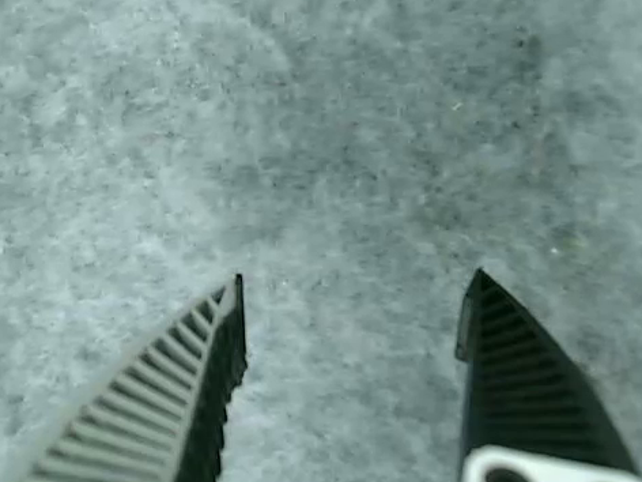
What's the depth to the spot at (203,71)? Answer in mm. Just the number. 143
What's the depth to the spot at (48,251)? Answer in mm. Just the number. 151
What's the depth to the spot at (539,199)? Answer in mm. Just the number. 152
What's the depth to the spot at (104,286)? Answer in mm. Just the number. 153
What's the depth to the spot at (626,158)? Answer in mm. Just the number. 150
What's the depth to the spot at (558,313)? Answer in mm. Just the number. 159
